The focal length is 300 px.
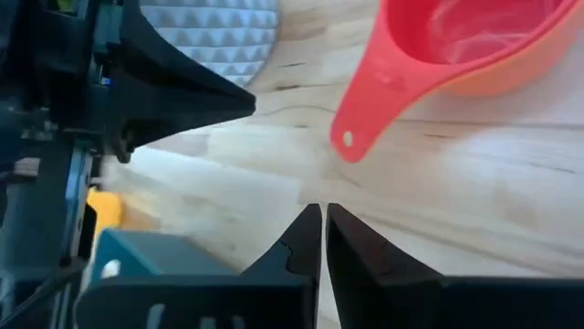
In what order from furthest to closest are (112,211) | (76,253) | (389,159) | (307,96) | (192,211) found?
(112,211) → (192,211) → (307,96) → (389,159) → (76,253)

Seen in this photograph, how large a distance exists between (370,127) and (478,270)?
0.101 meters

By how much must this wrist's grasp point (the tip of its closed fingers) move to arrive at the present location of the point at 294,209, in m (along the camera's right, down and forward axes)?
(-0.012, 0.018, 0.146)

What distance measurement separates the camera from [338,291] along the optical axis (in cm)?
8.3

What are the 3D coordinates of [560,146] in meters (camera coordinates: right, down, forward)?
(0.133, -0.010, 0.148)

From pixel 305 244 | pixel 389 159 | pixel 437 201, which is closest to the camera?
pixel 305 244

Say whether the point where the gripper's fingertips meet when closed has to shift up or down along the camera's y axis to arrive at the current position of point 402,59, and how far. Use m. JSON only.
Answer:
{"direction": "up", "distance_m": 0.072}

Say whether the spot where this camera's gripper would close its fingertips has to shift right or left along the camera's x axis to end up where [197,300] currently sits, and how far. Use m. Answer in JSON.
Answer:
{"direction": "left", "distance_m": 0.022}

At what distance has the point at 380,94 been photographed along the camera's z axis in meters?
0.153

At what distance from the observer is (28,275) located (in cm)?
11.0

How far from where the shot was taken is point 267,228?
0.894ft

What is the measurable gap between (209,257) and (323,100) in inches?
7.95

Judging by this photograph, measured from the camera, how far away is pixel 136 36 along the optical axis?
14.4 centimetres

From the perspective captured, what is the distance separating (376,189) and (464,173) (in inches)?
2.23

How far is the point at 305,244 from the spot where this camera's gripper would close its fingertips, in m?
0.038

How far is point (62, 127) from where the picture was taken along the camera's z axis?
129 millimetres

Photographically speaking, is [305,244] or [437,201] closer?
[305,244]

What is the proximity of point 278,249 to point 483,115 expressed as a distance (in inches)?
6.29

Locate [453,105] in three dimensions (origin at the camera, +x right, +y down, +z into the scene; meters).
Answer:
(0.097, -0.038, 0.182)

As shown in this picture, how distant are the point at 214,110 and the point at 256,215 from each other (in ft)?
0.458

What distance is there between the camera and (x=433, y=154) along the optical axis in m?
0.187

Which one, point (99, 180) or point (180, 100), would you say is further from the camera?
point (99, 180)

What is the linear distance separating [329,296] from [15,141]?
20.6cm

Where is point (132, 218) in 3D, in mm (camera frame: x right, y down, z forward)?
(-258, 81, 465)

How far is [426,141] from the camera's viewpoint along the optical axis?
19.0cm

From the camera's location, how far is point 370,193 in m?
0.212

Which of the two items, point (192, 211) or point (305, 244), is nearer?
point (305, 244)
